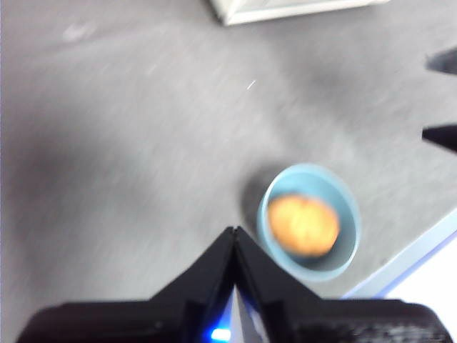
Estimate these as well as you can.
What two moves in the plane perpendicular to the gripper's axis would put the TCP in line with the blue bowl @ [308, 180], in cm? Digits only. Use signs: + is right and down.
8.9, 7.4
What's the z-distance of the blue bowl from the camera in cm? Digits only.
38.8
